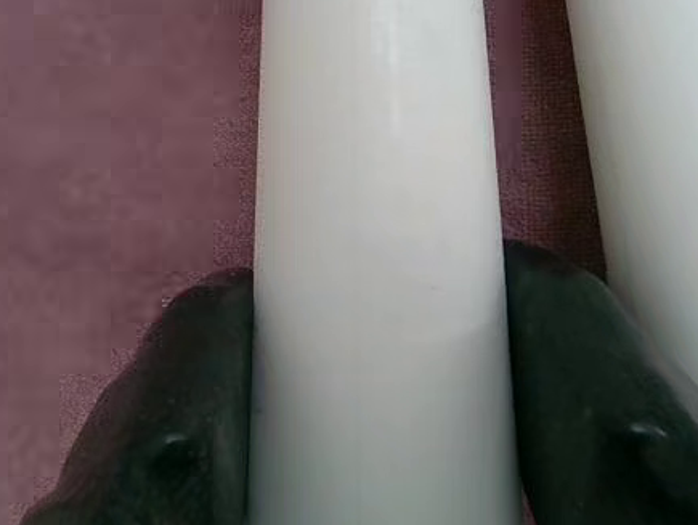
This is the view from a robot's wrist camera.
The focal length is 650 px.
depth of the point at (x=275, y=53):
9.2 centimeters.
the point at (x=158, y=191) depth (from camera):
12.4 centimeters.
depth at the point at (x=148, y=448):
6.0 centimeters.
the point at (x=615, y=488) camera depth:
6.3 centimeters.
